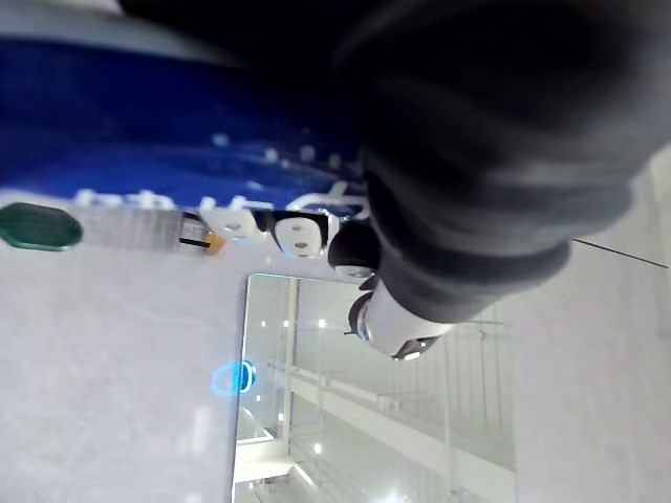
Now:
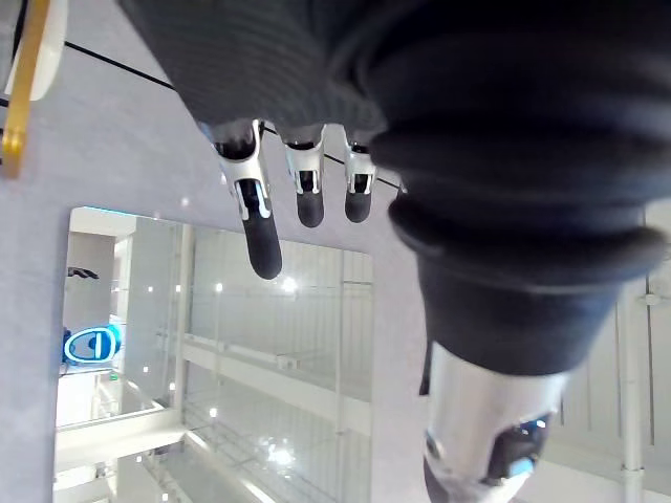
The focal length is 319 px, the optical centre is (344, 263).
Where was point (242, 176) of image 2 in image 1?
moved
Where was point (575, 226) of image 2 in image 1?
on the gripper
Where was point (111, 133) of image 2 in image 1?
hidden
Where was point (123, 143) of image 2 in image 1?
hidden
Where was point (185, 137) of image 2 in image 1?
hidden
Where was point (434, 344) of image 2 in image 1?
on the gripper
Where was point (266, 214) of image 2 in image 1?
moved
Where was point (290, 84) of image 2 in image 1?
moved
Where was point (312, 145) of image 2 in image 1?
moved
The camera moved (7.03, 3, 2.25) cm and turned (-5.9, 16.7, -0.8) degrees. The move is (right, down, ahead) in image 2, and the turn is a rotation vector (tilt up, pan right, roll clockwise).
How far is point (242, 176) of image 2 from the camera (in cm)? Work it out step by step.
Same point in image 1: it moved, so can't triangulate
Depth by eye ~ 12.3 cm
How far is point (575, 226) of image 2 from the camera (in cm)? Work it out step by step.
Same point in image 1: it moves with the camera, so can't triangulate
Depth by eye ~ 6.5 cm
